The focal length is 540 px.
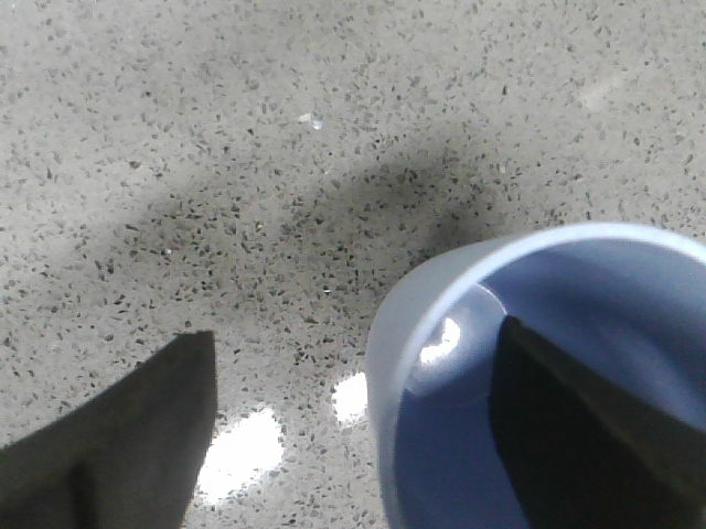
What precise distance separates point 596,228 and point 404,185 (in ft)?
0.265

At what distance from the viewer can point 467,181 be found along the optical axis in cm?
19.6

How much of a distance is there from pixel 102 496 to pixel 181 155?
133mm

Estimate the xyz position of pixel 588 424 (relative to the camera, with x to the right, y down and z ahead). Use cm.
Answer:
(3.4, 2.7, 8.0)

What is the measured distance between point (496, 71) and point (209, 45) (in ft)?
0.337

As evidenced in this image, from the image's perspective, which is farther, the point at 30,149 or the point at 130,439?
the point at 30,149

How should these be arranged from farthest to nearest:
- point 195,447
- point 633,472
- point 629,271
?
point 629,271 → point 195,447 → point 633,472

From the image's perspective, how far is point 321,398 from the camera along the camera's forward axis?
19.1 centimetres

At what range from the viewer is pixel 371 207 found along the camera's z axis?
193mm

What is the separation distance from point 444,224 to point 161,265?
0.328ft

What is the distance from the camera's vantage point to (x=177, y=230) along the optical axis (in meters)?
0.186

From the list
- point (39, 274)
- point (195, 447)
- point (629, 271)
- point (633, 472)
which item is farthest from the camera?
point (39, 274)

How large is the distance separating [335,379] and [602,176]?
0.123 meters

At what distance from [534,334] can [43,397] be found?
16.2 centimetres

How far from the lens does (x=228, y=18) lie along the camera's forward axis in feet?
0.619

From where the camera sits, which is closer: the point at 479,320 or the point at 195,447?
the point at 195,447

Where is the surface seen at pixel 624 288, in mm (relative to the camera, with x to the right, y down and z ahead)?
(71, 13, 142)

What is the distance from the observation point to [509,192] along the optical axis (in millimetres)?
198

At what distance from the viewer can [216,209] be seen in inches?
7.39

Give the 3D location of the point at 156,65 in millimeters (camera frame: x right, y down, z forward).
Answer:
(-68, -60, 186)

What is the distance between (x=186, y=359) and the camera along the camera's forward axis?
100mm

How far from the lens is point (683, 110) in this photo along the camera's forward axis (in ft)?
0.671
